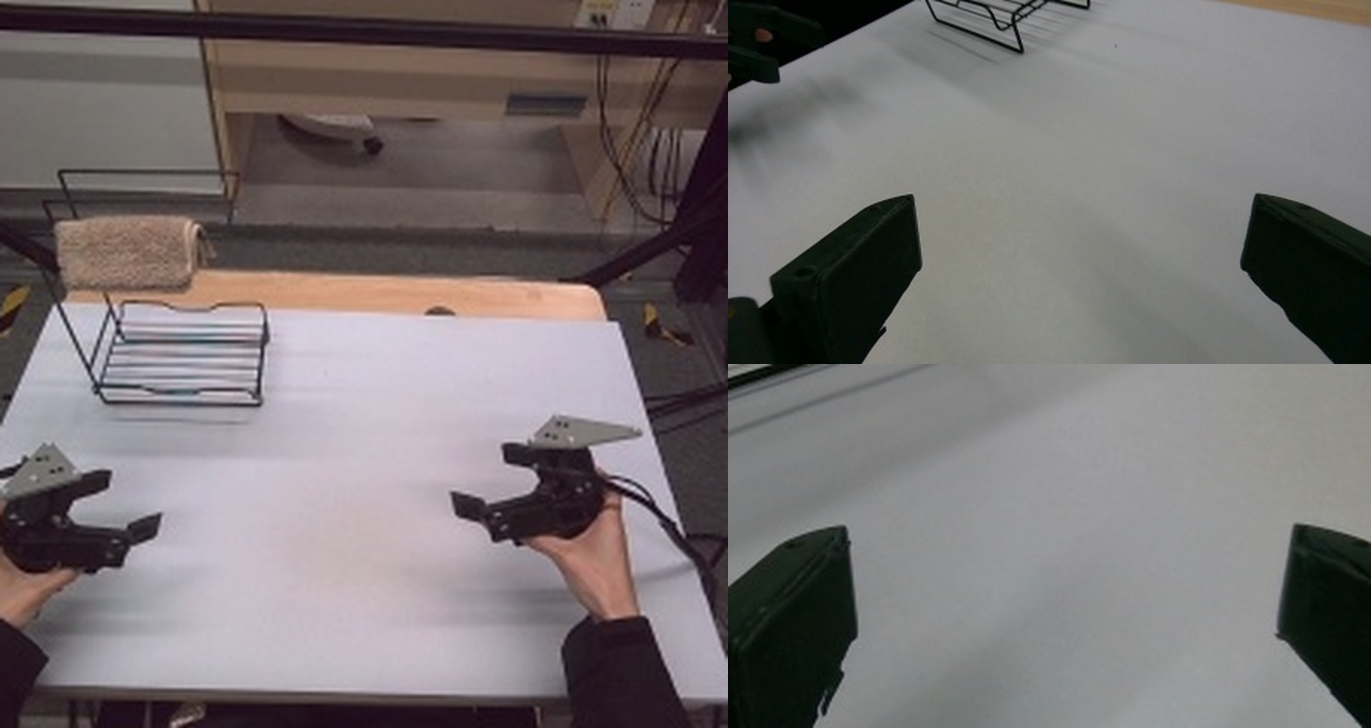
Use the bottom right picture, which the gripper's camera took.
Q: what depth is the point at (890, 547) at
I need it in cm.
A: 16.6 cm
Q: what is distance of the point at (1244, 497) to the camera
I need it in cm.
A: 20.8 cm
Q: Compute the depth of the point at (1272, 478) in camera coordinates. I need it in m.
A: 0.217 m
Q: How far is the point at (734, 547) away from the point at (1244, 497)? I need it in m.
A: 0.186 m
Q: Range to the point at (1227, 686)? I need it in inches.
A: 6.3 in
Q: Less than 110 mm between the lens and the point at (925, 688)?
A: No
